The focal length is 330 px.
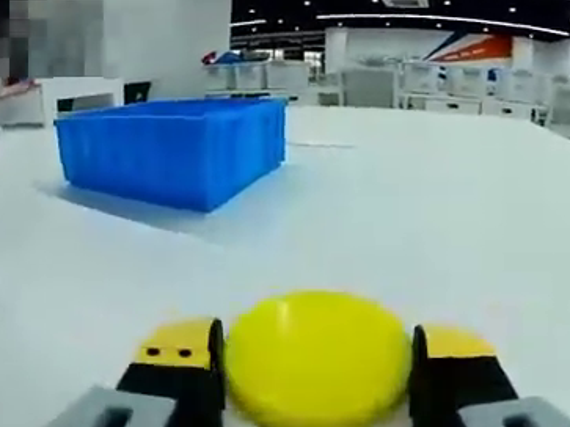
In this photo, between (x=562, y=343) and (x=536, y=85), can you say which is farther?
(x=536, y=85)

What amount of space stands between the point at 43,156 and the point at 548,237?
0.71 m

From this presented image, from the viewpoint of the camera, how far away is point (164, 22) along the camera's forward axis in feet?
8.34

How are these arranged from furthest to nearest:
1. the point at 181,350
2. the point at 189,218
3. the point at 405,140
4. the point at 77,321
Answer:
the point at 405,140 > the point at 189,218 > the point at 77,321 > the point at 181,350

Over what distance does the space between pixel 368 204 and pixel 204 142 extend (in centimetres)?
13.9

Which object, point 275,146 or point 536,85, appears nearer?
point 275,146

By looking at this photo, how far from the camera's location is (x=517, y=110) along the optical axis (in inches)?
71.80

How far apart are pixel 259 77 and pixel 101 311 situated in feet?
8.89

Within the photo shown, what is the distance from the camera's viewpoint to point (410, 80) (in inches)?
81.41

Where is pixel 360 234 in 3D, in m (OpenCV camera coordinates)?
(0.050, 0.015, 0.219)

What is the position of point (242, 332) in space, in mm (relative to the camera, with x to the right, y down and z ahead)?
(-14, 39, 103)

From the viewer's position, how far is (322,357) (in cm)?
9.3

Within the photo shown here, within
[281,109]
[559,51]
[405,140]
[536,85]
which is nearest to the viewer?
[281,109]

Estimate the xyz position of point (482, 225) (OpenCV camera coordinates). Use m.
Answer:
(0.145, 0.013, 0.214)

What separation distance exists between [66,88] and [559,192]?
4.465 ft

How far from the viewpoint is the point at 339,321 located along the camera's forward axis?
0.348 feet

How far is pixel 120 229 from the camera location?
9.05 inches

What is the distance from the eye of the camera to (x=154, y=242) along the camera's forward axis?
21.5 cm

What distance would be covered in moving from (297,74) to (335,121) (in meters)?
2.08

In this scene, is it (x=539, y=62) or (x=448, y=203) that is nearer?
(x=448, y=203)

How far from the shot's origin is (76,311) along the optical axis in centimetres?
14.1

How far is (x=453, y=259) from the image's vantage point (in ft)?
0.59

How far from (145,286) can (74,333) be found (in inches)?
1.99
